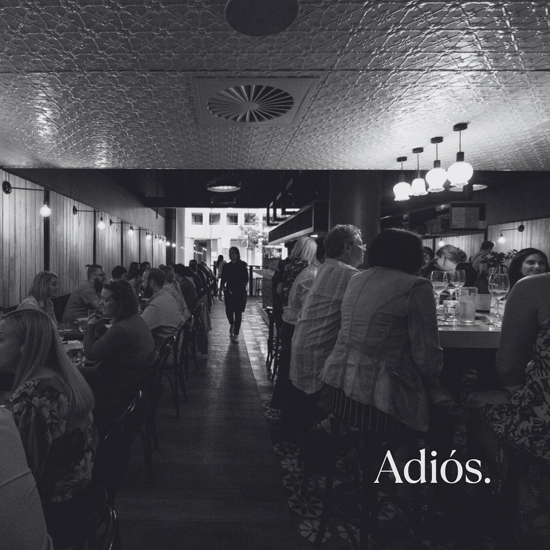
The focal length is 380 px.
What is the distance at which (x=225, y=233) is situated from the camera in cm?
3544

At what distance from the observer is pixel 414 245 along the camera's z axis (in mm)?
1752

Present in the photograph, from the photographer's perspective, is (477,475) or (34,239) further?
(34,239)

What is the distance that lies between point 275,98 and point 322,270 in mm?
1273

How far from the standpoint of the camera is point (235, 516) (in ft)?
7.25

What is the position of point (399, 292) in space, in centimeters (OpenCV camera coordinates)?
(53, 7, 163)

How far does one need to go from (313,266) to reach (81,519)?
2247mm

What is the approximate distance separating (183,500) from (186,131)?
2.90 meters

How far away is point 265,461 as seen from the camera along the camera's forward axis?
9.33ft

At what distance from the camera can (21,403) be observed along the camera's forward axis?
1282 mm

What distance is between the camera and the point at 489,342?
217 centimetres

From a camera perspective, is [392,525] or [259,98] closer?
[392,525]

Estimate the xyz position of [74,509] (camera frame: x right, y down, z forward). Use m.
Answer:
(-0.74, 0.87, 1.42)

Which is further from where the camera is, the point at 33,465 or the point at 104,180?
the point at 104,180

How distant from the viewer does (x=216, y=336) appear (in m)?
7.68

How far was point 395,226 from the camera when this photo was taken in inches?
429

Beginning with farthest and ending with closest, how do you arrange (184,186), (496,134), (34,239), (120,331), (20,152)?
(184,186) > (34,239) > (20,152) > (496,134) > (120,331)

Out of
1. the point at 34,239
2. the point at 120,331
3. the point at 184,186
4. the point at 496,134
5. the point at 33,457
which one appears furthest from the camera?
the point at 184,186

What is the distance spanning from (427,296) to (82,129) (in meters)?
3.27

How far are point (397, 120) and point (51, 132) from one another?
3084 mm

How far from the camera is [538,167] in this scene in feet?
15.5

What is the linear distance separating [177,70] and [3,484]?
224 centimetres

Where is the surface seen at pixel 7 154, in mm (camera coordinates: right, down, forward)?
(-3022, -1360, 4340)
